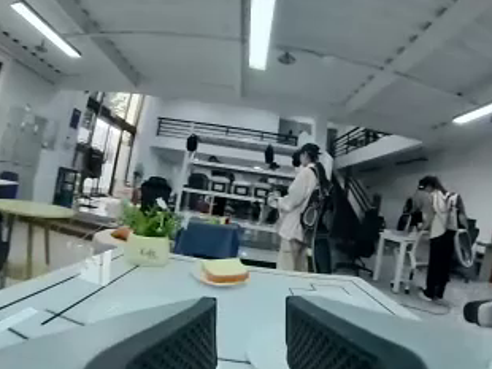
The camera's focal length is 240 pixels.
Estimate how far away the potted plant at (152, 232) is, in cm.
66.1
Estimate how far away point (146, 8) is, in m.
2.214
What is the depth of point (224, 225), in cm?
270.1
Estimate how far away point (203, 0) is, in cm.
208.1
